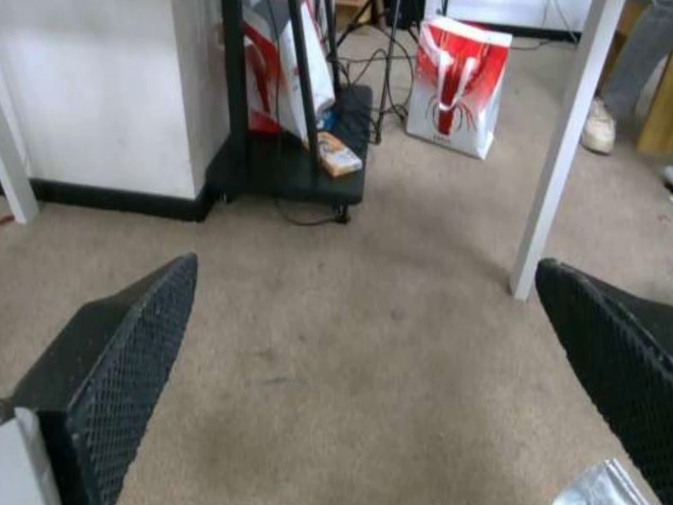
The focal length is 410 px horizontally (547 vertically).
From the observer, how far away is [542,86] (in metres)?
2.033

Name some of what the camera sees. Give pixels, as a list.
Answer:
- bag (601, 498)

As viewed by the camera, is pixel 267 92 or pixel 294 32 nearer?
pixel 294 32

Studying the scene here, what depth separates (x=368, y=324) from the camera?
2.841ft

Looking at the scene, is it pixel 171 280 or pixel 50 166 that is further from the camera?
pixel 50 166

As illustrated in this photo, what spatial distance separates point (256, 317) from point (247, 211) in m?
0.320

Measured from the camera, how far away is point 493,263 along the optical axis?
103.6 cm

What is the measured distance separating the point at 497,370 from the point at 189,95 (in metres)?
0.815

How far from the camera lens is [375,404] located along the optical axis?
0.732m

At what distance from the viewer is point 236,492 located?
609 mm

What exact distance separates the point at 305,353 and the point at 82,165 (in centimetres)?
70.3

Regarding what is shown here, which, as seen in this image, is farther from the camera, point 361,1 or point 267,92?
point 361,1

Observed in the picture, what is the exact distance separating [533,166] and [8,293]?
4.936 feet

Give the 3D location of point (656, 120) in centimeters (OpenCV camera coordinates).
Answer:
(120.8, -37.5, 155.4)

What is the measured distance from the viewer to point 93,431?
7.0cm

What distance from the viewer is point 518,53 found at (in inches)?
95.21

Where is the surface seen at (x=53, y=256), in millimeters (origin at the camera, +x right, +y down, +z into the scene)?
(-659, 8, 942)

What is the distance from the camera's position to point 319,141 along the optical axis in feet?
3.898
